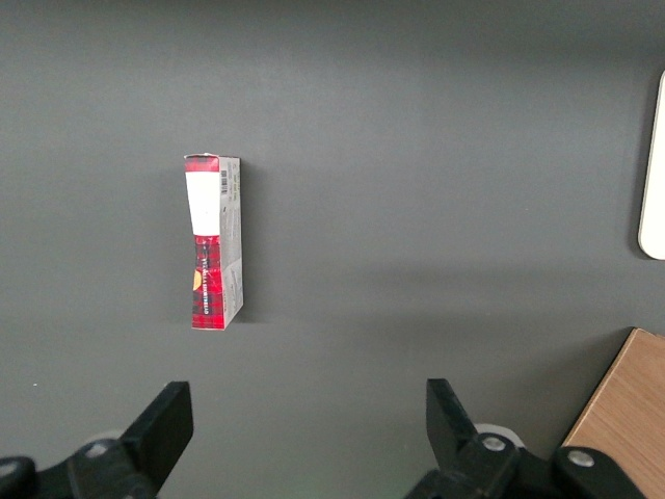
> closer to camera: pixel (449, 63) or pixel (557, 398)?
pixel (449, 63)
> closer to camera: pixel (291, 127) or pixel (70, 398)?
pixel (291, 127)
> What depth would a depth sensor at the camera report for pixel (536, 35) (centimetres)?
49
